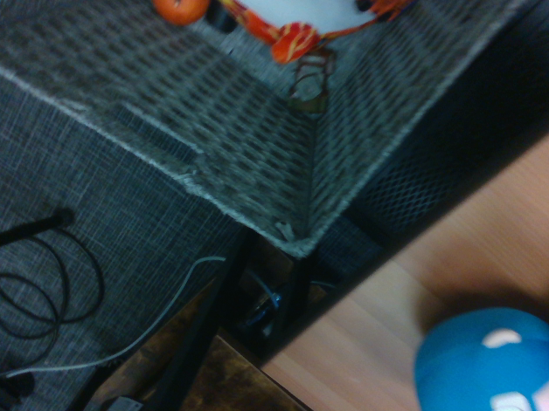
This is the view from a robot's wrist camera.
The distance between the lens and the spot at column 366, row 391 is 425 millimeters.
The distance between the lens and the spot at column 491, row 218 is 339 millimeters.
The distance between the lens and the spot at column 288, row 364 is 425 millimeters.
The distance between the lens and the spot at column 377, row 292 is 380 millimeters.
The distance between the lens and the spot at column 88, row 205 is 1119 millimeters.
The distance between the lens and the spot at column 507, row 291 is 363 millimeters.
